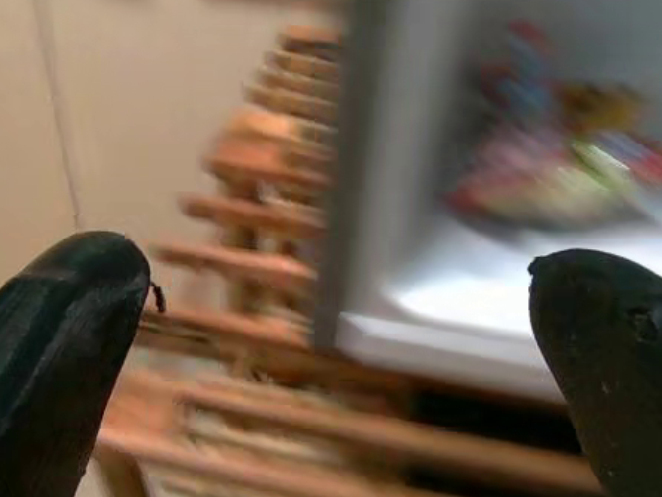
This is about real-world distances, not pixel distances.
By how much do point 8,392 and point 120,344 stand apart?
0.031 metres

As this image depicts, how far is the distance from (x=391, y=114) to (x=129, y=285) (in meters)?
0.136

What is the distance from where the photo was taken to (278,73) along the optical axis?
0.529 metres

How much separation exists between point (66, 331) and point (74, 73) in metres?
0.746

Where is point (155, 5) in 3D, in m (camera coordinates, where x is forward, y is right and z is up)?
(0.642, -0.197, 0.272)

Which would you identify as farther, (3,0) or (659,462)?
(3,0)

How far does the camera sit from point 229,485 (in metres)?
0.255

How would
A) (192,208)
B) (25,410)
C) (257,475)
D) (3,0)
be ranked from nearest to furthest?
(25,410) → (257,475) → (192,208) → (3,0)

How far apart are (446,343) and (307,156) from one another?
20.1cm

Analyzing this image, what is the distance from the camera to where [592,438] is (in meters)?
0.090

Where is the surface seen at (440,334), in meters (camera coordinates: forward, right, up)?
(0.258, 0.045, -0.035)

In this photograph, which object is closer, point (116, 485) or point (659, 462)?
point (659, 462)

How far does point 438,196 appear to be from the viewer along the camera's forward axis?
0.299 metres

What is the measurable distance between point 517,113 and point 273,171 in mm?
164

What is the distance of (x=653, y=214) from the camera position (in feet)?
1.034

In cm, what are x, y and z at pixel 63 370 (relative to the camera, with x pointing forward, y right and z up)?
(6.8, -3.1, -1.4)

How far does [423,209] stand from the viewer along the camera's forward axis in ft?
0.924

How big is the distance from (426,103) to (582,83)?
0.176 meters

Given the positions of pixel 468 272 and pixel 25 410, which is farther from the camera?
pixel 468 272

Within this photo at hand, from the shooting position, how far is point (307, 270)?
0.255 m

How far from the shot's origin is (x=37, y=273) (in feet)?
0.244

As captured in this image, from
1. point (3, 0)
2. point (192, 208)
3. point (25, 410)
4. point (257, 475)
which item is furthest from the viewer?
point (3, 0)

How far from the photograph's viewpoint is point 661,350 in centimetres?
7.3
